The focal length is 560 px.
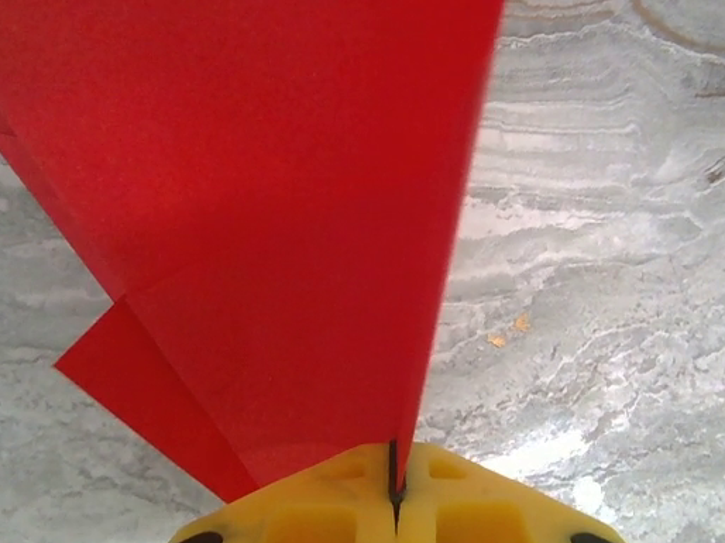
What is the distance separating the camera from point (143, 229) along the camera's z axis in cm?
10.9

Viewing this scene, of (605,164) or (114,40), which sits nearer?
(114,40)

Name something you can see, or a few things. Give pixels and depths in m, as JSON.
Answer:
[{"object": "folded red paper", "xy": [253, 171], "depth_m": 0.105}]

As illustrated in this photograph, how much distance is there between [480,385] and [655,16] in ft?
0.346

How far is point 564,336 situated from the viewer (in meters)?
0.136

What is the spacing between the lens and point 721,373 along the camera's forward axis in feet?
0.473

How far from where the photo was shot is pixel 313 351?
11.1 cm

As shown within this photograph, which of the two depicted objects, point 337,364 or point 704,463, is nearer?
point 337,364

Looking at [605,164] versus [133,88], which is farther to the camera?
[605,164]

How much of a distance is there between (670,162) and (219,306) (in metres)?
0.118

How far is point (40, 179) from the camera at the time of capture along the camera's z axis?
0.114 m

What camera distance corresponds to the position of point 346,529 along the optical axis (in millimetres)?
69

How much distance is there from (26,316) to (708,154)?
16.8 centimetres

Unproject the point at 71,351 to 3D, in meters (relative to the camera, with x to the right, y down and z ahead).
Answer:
(-0.060, 0.017, 0.116)

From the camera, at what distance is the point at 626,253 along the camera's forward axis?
0.454 ft

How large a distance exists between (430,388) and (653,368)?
61 millimetres

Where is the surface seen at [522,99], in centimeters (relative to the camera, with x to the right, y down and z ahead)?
(3.9, -4.2, 13.3)

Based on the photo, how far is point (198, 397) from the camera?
11.7cm
